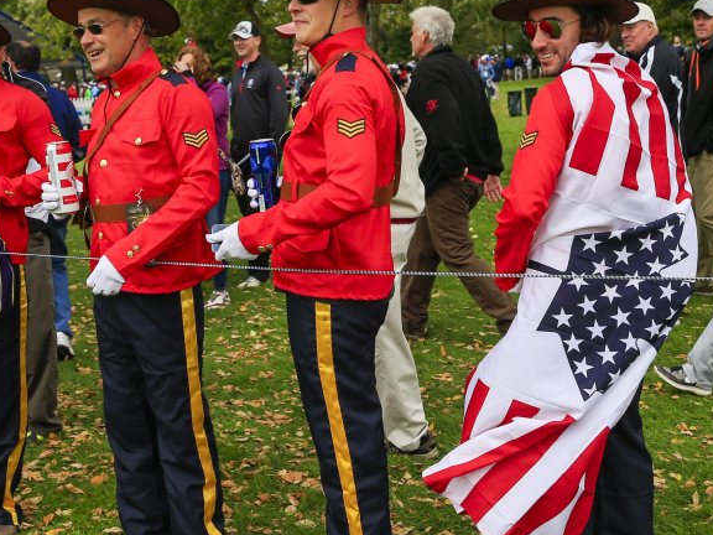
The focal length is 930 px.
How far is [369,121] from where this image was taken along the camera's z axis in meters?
3.24

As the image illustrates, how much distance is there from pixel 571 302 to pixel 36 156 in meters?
2.52

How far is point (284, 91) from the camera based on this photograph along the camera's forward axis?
8989 mm

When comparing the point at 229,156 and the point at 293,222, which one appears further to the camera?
the point at 229,156

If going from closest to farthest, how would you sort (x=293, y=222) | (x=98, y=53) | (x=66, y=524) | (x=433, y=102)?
(x=293, y=222) < (x=98, y=53) < (x=66, y=524) < (x=433, y=102)

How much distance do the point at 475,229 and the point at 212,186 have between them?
8.59 m

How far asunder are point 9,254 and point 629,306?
106 inches

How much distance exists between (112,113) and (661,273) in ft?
7.37

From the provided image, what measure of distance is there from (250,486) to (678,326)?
4.11 m

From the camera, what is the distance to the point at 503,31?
62689 millimetres

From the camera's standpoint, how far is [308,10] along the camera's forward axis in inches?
138

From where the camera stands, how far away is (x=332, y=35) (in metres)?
3.51

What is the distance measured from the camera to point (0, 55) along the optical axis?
17.8 ft

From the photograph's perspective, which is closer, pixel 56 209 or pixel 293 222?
pixel 293 222

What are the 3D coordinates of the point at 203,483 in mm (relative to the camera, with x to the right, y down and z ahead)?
(-660, 930, 4001)

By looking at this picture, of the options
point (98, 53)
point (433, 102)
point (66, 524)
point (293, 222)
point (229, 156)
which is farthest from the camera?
point (229, 156)

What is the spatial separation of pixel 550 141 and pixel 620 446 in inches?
47.1

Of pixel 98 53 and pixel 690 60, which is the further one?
pixel 690 60

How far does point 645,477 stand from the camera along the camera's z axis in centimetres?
367

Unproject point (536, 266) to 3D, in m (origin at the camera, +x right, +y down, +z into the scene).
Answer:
(0.66, 0.00, 3.49)

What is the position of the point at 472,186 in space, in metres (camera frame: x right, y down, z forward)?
(0.86, -0.61, 7.01)

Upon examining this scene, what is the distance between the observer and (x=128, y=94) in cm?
381

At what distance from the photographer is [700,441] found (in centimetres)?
551
